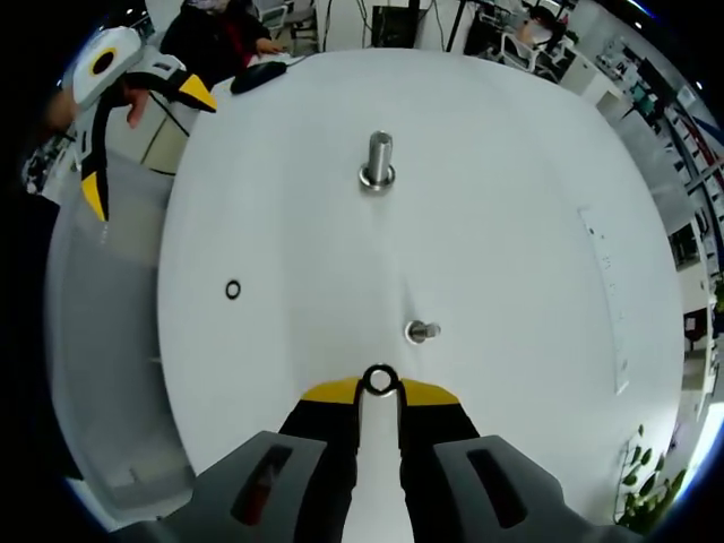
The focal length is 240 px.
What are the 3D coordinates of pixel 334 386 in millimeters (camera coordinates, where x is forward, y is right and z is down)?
(95, -15, 47)

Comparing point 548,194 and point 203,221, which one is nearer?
point 203,221

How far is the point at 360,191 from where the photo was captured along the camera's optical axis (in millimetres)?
233

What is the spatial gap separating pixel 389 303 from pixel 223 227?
7.51 inches

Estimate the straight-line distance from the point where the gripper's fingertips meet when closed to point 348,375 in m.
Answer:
0.071

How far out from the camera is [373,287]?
209 millimetres

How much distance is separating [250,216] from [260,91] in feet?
0.882

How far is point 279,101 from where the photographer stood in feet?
0.903

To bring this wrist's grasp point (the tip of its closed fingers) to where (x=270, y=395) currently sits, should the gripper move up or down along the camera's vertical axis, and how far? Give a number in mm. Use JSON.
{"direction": "down", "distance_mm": 44}

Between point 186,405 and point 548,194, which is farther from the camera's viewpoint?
point 548,194

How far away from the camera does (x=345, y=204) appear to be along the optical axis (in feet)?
0.751

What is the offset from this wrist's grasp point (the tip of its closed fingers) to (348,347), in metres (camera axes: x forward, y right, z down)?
(0.070, -0.022, -0.002)

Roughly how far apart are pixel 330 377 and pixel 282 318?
6.6cm

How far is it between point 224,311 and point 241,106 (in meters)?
0.326

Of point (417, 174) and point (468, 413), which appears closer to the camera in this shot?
point (468, 413)

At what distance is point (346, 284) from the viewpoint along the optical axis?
0.686 ft

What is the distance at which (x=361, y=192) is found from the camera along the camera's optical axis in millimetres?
233

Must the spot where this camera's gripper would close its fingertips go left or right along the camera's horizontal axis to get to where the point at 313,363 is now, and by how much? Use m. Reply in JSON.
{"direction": "left", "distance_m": 0.052}

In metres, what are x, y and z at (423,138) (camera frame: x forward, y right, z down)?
(0.257, 0.066, -0.171)

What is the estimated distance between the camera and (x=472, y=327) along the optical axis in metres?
0.202

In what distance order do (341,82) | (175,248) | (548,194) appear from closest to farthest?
(175,248)
(548,194)
(341,82)

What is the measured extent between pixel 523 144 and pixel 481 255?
0.222 meters

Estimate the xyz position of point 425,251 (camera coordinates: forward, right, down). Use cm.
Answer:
(21.9, 5.2, -2.3)

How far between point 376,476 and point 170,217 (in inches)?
14.77

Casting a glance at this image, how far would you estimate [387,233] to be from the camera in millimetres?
222

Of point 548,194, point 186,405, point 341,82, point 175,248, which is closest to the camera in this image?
point 186,405

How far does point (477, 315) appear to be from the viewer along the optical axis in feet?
0.673
